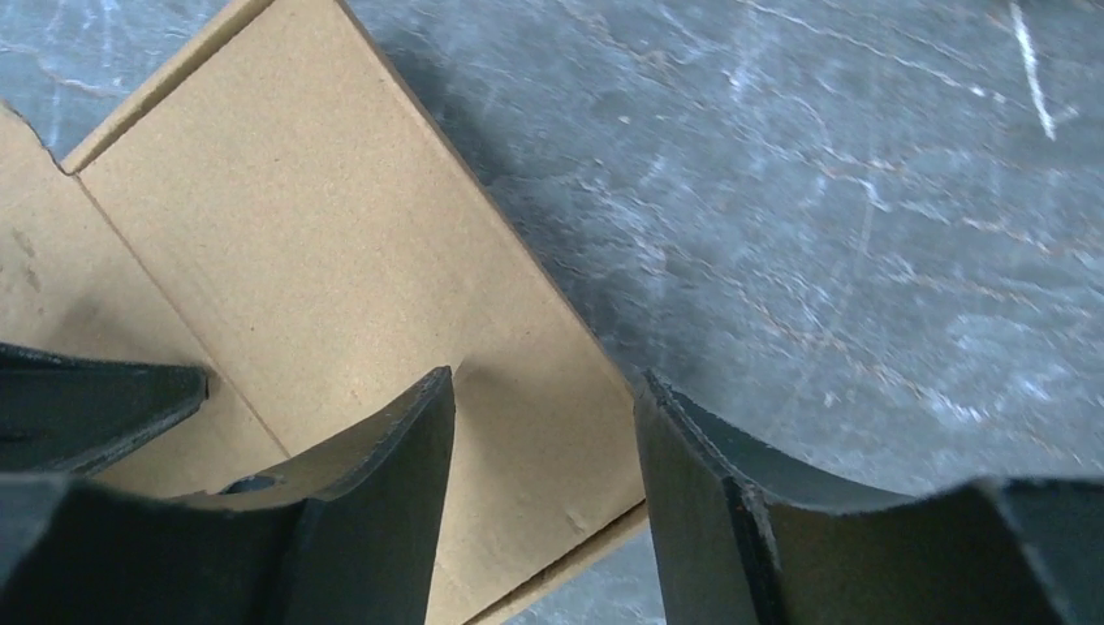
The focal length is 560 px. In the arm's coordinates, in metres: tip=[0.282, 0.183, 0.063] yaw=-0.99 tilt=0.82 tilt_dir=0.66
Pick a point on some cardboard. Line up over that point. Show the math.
Cardboard: at (270, 237)
Spot straight below the gripper: (544, 375)
Offset right in the picture: about -0.076 m
Offset up in the picture: about 0.037 m
Picture right, in the arm's axes = (cos(yaw), sin(yaw)) = (cos(-0.99), sin(-0.99)) = (0.549, -0.836)
Picture up, in the arm's axes = (-sin(yaw), cos(yaw)) = (0.836, 0.549)
Move = offset right * picture right + offset up * picture up = -0.076 * (0.549, -0.836) + 0.037 * (0.836, 0.549) = (-0.011, 0.084) m
Target = tip + move = (0.282, 0.183) + (-0.011, 0.084) = (0.271, 0.267) m
Distance to move = sqrt((-0.011)^2 + 0.084^2) = 0.085 m
Lined up before the move (within 0.02 m)? 0.085 >= 0.02, so no
